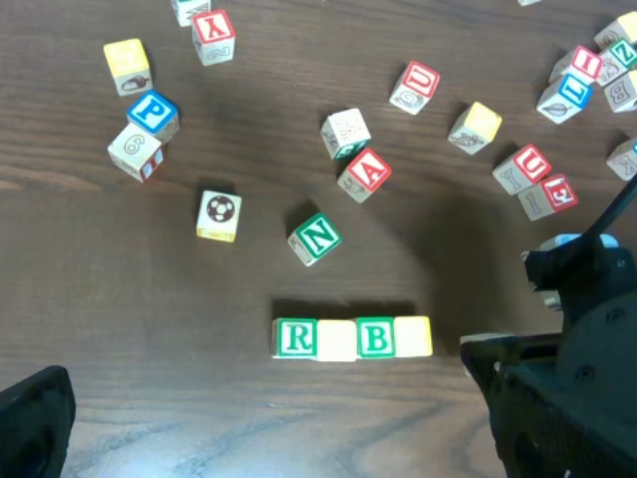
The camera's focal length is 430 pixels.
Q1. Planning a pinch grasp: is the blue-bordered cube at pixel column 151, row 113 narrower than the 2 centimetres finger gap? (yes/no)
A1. No

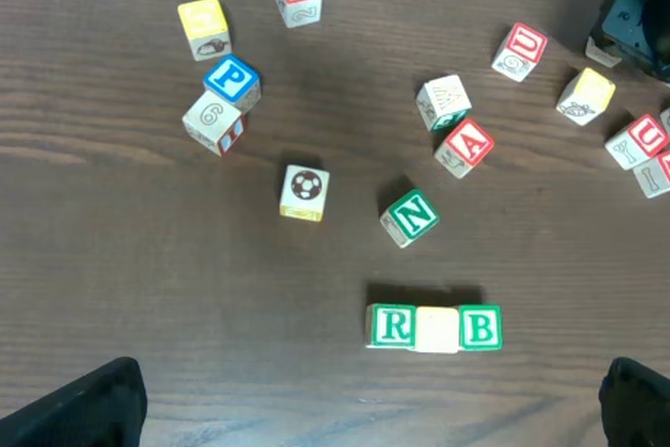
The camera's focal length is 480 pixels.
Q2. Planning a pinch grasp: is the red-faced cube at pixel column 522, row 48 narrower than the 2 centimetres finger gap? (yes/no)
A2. No

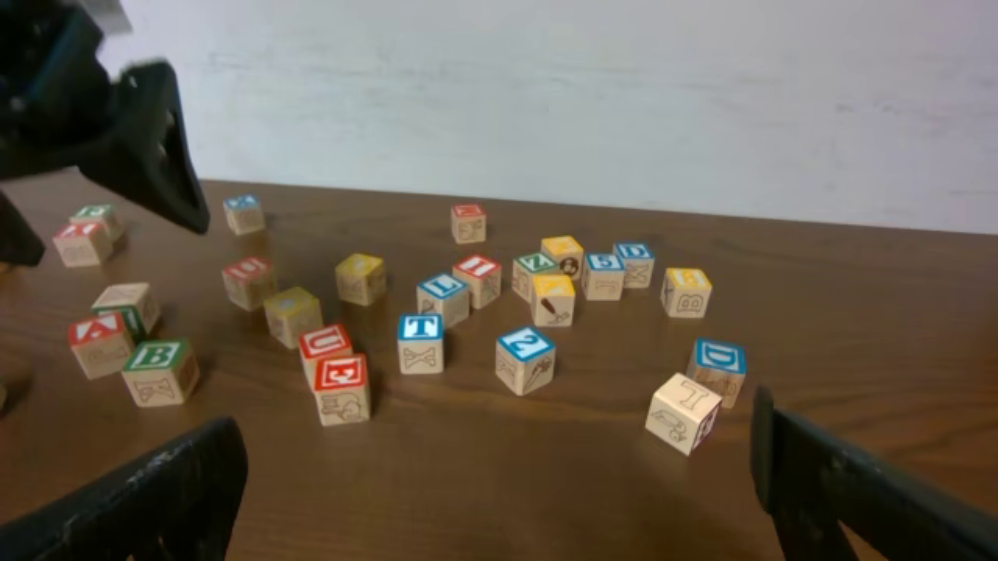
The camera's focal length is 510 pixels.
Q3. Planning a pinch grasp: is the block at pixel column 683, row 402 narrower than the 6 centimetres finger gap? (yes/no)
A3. Yes

